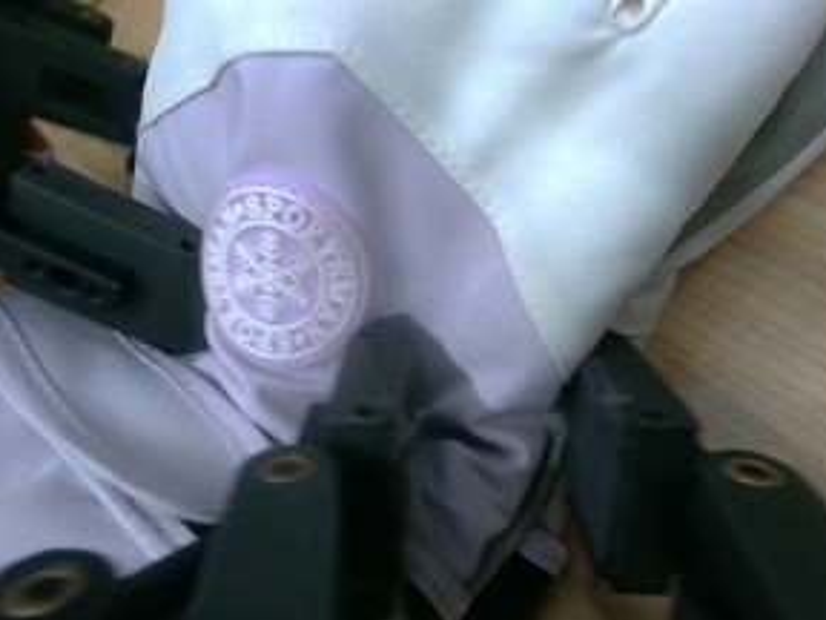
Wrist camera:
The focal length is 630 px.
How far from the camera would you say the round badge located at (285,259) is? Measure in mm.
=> The estimated depth of the round badge located at (285,259) from the camera is 91 mm.
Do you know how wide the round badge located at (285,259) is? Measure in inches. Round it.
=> In reality, the round badge located at (285,259) is 1 in wide.
